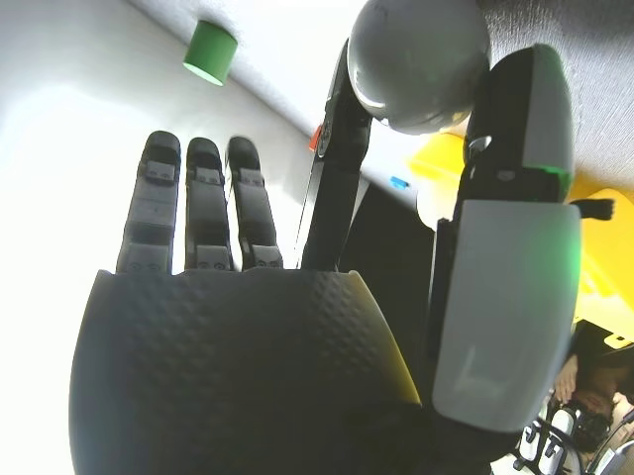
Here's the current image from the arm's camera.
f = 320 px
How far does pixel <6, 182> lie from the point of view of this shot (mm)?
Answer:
Around 265 mm.
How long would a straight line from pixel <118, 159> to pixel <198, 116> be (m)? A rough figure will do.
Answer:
Around 0.10 m, point to point.
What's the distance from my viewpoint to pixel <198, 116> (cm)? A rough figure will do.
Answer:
I'd estimate 37 cm.
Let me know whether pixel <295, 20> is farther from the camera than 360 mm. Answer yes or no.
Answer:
No
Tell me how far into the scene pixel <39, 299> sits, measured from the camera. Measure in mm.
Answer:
I'd estimate 328 mm.
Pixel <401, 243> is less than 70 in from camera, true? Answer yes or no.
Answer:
Yes
